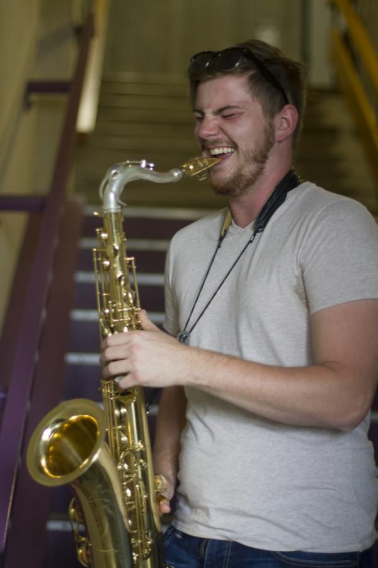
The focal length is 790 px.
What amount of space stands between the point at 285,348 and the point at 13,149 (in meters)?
3.58

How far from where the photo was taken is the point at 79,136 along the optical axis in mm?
6504

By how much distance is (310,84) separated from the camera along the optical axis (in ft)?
27.2

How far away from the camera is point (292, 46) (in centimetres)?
1009

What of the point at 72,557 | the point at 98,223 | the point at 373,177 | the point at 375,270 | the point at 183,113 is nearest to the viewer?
the point at 375,270

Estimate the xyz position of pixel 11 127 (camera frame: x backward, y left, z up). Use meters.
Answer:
(-4.85, 1.09, 0.96)

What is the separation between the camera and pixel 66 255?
14.3 ft

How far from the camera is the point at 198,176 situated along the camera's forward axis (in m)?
2.05

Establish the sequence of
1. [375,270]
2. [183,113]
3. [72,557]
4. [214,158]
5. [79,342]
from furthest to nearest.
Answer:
1. [183,113]
2. [79,342]
3. [72,557]
4. [214,158]
5. [375,270]

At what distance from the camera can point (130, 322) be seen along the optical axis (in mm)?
1936

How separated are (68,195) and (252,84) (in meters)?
3.28

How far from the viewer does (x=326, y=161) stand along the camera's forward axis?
651 centimetres

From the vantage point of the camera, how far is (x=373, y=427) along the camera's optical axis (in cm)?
346

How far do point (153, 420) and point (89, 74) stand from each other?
421cm

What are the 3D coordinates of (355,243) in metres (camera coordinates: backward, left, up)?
(-1.77, -0.37, 0.09)

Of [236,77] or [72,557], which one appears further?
[72,557]

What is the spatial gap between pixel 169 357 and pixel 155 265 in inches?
117

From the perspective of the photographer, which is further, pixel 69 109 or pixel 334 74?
pixel 334 74

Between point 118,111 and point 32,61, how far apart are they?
1.74m

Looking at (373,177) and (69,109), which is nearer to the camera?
(69,109)

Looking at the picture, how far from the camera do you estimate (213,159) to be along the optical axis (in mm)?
2051

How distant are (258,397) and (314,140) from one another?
5.48 metres

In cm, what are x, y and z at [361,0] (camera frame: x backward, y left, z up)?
(-708, -155, 254)
